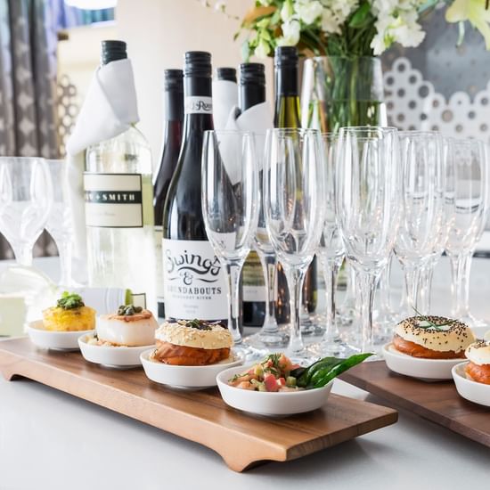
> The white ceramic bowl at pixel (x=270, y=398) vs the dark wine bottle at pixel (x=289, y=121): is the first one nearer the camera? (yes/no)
Yes.
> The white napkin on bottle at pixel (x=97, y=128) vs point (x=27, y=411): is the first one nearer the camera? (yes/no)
No.
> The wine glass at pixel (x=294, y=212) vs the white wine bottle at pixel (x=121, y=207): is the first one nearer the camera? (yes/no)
Yes.
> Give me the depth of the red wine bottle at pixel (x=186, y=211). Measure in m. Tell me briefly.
Somewhere near 1.24 m.
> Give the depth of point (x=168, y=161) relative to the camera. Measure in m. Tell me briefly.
Looks like 1.42 m.
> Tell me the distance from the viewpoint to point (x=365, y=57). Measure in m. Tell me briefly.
Depth: 1.36 m.
